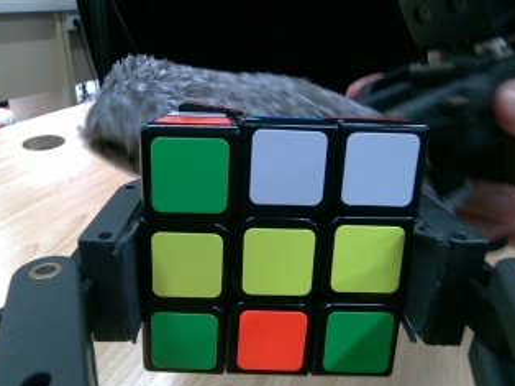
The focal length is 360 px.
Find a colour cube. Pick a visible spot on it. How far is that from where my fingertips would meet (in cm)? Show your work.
Where the fingertips would meet: pixel (258, 217), depth: about 11.2 cm
Colour cube: pixel (281, 196), depth: about 8.2 cm
Ahead = object depth - fingertip depth = 8.2 - 11.2 = -3.0 cm
Right of the fingertips: about 0.2 cm
Down from the fingertips: about -0.7 cm
Straight-line distance = sqrt(ahead^2 + right^2 + down^2) = sqrt((-3.0)^2 + 0.2^2 + (-0.7)^2) = 3.1 cm
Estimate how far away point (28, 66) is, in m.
1.559
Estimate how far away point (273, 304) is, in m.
0.087
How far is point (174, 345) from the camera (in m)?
0.089
